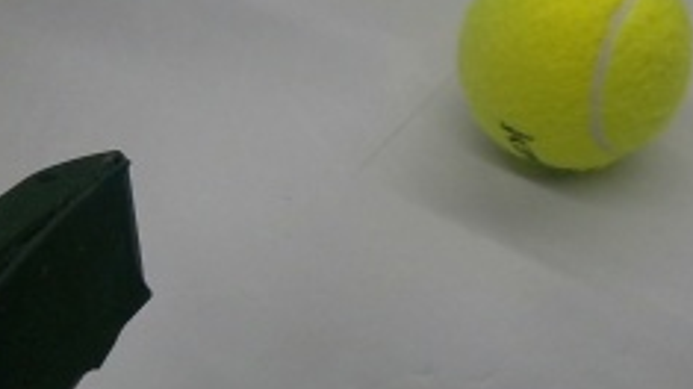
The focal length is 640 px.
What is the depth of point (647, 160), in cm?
20.4
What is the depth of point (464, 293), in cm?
16.8
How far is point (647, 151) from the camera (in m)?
0.21
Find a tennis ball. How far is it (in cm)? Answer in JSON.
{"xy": [579, 30], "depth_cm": 15.7}
